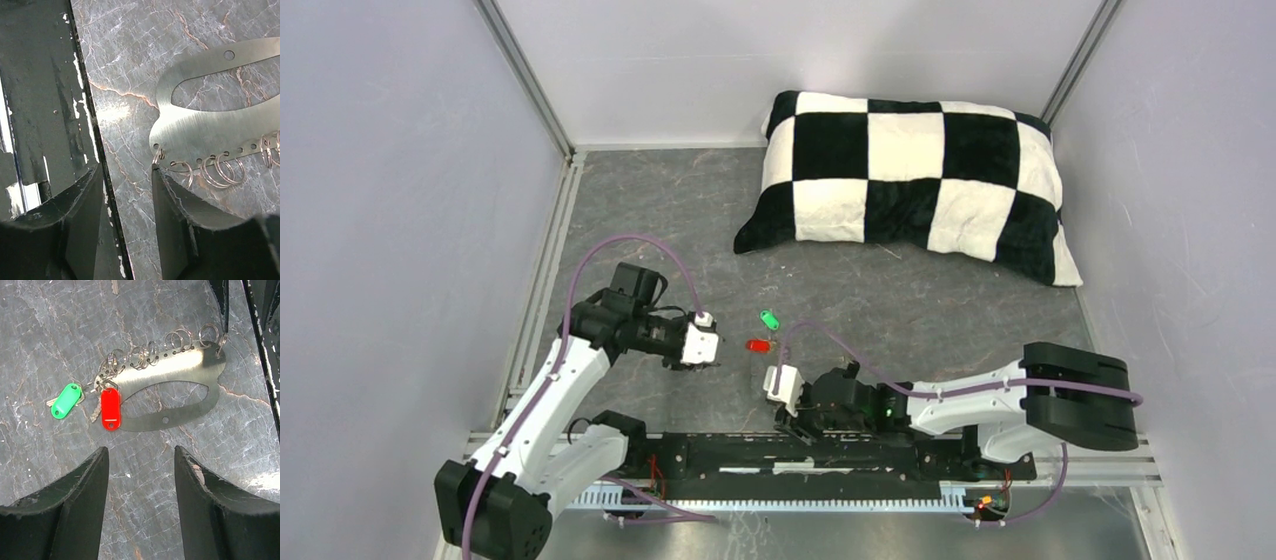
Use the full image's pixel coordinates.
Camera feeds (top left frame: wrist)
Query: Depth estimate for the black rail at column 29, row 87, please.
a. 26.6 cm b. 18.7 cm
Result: b.
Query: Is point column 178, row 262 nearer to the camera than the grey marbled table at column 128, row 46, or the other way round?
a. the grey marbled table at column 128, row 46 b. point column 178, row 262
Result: b.
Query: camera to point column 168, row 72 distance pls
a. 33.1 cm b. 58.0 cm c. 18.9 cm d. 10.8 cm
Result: c.
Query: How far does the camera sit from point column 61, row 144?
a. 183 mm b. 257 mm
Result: a.
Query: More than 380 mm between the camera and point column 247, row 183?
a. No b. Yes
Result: a.
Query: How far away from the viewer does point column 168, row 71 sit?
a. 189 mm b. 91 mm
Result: a.
